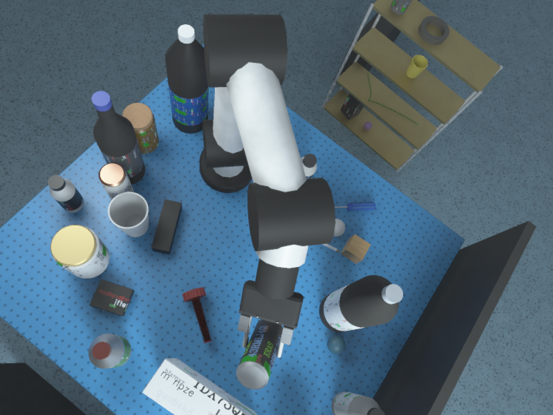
what is distance between the can located at <259, 355> and the bottle located at <187, 81>
(in centimetres)
From the can located at <259, 355> to the bottle located at <187, 81> it is 54.4 cm.
How much distance lies between the surface at <460, 398> and the jar located at <79, 251>, point to point? (in centimetres)
The distance separating the surface at <460, 398> and the jar located at <79, 251> is roughly 175.4 cm.
How far is the surface at <341, 408> from me, looking through this camera? (in centimetres)
The estimated depth of the surface at <341, 408> from the camera is 85.5 cm.
farther from camera: the surface at <109, 256> or the jar located at <79, 251>?
In terms of distance to the camera, between the surface at <109, 256> and the jar located at <79, 251> the larger belongs to the surface at <109, 256>.
What's the depth to the surface at <201, 113>? (in centimetres)
The surface at <201, 113> appears at a camera distance of 100.1 cm.
What's the z-distance of the can located at <259, 355> from the camera? (in centimetres)
From where the picture was taken, the can located at <259, 355> is about 68.7 cm away.
The surface at <460, 398> nearer to the lens than the bottle located at <187, 81>? Write 1 for yes and 0 for no.
0
Depth of the surface at <158, 3> from the viewer? (in centimetres)
In camera coordinates, the surface at <158, 3> has a depth of 229.3 cm.
